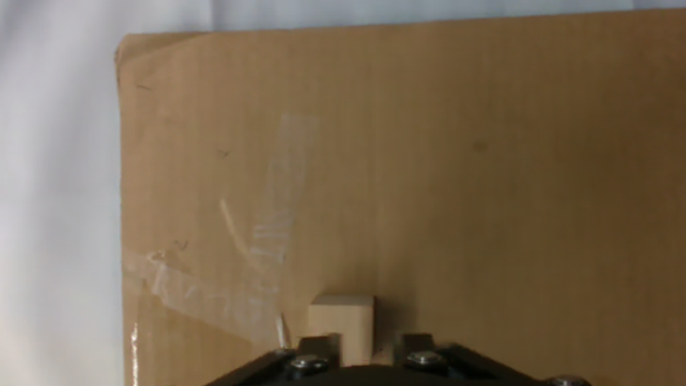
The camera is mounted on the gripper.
### Taking 20 cm as the threshold, is the surface at [221, 39] beyond it from the camera?
a. Yes
b. No
a

### Is distance camera to the surface at [513, 203] smaller than 10 cm?
a. No
b. Yes
a

### Where along the depth axis is the surface at [550, 364], counting from the camera?
a. 63.0 cm
b. 30.6 cm
c. 14.9 cm
d. 129.3 cm
b

